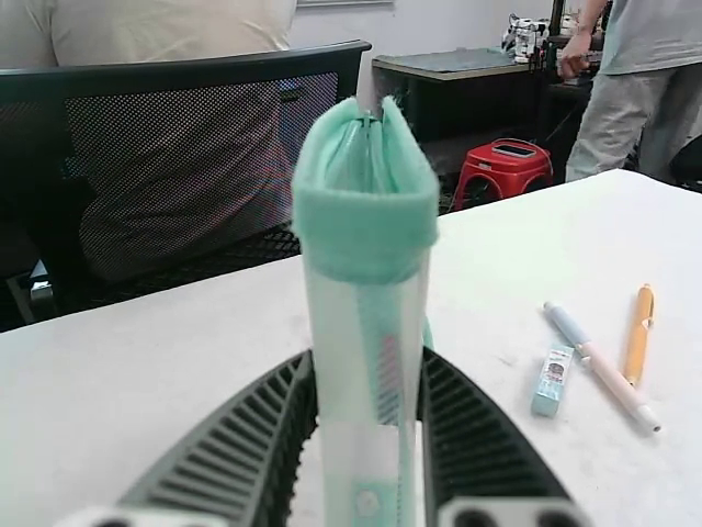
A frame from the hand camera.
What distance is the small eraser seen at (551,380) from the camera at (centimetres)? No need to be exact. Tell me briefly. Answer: Looks like 34cm.
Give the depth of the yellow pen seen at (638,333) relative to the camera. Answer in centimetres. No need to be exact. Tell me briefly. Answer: Approximately 38cm.
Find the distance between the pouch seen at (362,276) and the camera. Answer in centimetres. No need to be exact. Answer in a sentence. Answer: That's 10cm.
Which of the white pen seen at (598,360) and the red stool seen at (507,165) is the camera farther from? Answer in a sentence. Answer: The red stool lies farther out.
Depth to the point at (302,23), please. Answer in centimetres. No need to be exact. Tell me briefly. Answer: 227cm or so.
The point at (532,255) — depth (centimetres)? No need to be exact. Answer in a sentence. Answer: It's about 52cm away.
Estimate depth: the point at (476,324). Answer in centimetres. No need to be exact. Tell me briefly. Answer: Around 42cm.
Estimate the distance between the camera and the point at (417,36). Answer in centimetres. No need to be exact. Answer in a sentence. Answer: The depth is 258cm.
